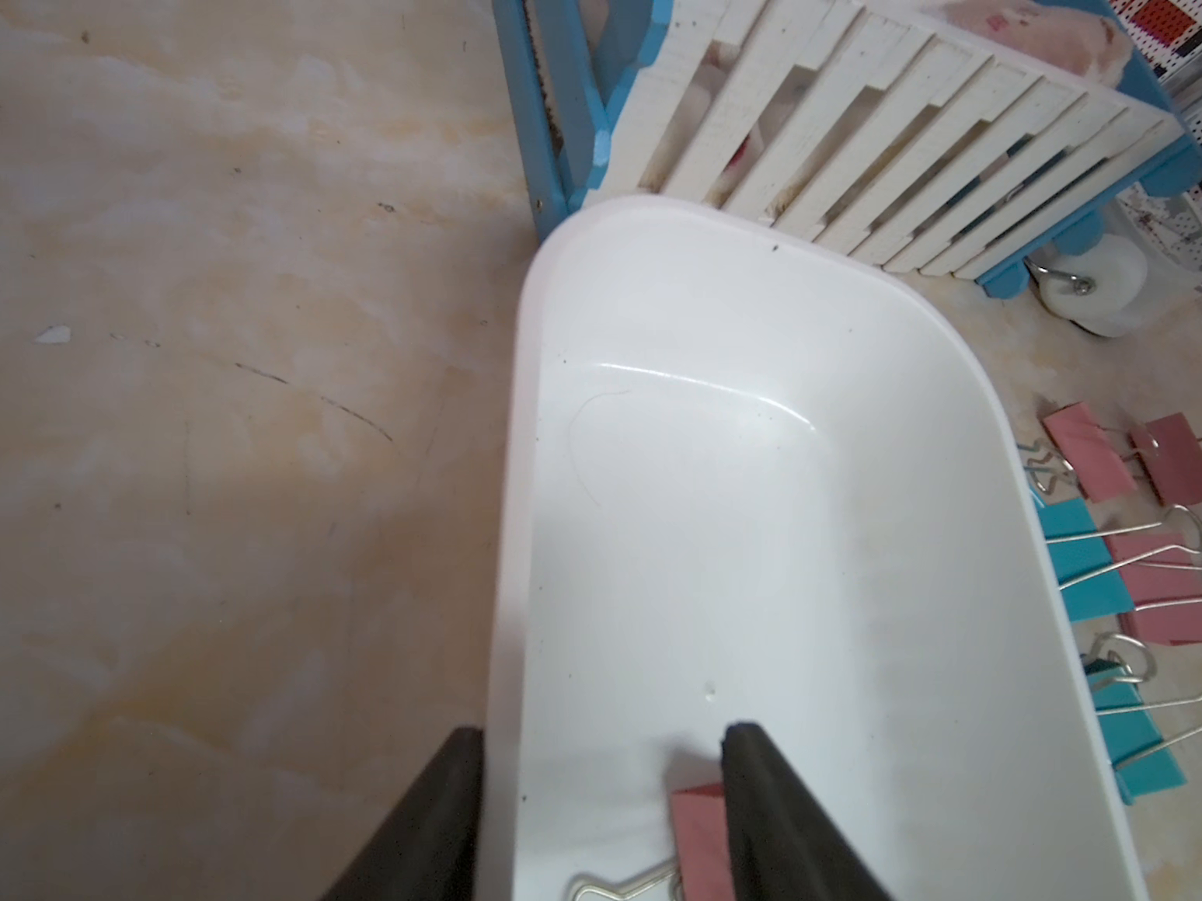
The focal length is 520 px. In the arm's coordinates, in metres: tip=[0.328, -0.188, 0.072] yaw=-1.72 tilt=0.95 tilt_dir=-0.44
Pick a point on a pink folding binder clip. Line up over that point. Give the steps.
Pink folding binder clip: at (1078, 435)
Spot straight below the gripper: (518, 742)
Error right in the image ≈ 0.306 m
Error up in the image ≈ 0.137 m
Image right, in the arm's axes = (cos(yaw), sin(yaw)) = (cos(-1.72), sin(-1.72)) = (-0.149, -0.989)
Image up, in the arm's axes = (-sin(yaw), cos(yaw)) = (0.989, -0.149)
Move = error right · image right + error up · image up = 0.306 · (-0.149, -0.989) + 0.137 · (0.989, -0.149) = (0.090, -0.323) m
Target = tip + move = (0.328, -0.188) + (0.090, -0.323) = (0.418, -0.511) m
Length of the move = √(0.090² + (-0.323)²) = 0.335 m
Lined up to begin with (within 0.02 m)? 0.335 ≥ 0.02, so no
